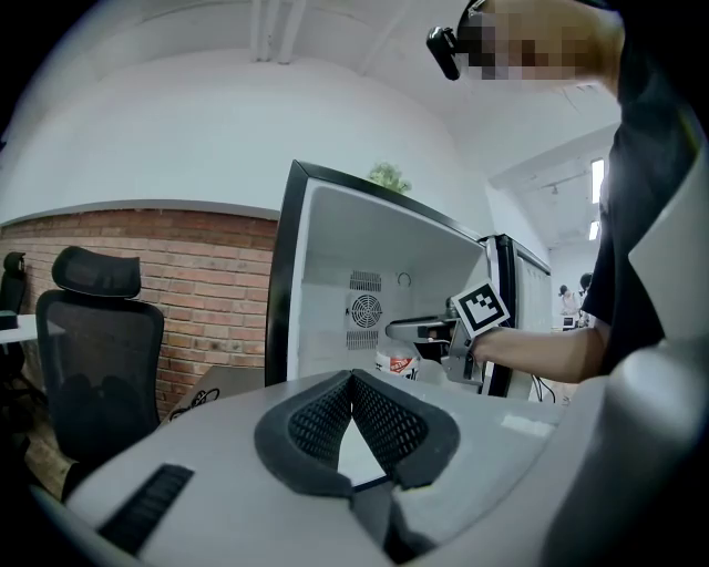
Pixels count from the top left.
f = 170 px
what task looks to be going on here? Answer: moving a container at the fridge
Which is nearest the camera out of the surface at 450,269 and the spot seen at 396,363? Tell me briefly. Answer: Going with the spot seen at 396,363.
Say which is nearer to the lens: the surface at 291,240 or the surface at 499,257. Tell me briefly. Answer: The surface at 291,240 is closest.
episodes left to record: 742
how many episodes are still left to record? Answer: 742 episodes
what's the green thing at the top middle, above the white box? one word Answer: plant
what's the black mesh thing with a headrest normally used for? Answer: It's an office chair, used for sitting at a desk.
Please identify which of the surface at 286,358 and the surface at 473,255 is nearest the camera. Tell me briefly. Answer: The nearer one is the surface at 286,358.
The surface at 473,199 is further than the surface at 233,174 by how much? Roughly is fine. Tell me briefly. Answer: Just about 55 cm.
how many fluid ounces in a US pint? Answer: 16 fluid ounces
